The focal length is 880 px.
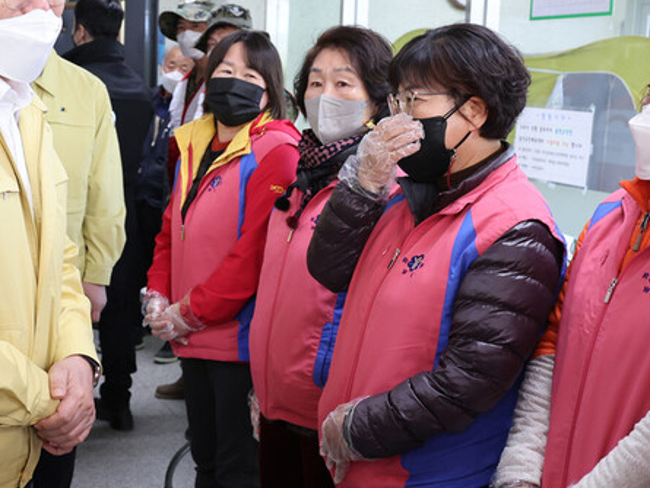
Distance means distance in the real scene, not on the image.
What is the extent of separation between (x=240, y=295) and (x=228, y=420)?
1.20 feet

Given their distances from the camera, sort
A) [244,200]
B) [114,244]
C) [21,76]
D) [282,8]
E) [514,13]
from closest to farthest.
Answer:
1. [21,76]
2. [244,200]
3. [114,244]
4. [514,13]
5. [282,8]

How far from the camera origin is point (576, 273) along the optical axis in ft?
5.22

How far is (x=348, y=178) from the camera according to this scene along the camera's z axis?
6.08 ft

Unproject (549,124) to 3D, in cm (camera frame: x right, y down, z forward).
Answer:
(98, -52, 400)

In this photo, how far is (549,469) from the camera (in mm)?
1530

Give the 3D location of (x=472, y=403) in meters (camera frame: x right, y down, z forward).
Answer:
(0.25, 0.28, 1.54)

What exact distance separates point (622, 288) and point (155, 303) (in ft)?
5.03

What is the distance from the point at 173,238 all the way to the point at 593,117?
6.50 ft

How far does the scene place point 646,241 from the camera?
4.82 ft

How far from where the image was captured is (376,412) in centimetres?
157

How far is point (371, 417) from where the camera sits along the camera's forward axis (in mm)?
1569

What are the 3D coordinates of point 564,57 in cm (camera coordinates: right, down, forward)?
(104, -82, 401)

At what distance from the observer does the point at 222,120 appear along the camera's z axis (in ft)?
8.39

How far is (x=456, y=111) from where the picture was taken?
5.60 feet

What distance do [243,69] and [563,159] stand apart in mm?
1870

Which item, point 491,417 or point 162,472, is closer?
point 491,417

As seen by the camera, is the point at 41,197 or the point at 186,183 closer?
the point at 41,197

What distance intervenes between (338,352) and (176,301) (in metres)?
1.02

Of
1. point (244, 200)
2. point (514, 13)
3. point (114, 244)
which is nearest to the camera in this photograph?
point (244, 200)

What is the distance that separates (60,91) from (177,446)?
1629 mm

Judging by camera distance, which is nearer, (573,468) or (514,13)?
(573,468)

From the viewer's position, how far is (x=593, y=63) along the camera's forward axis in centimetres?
383
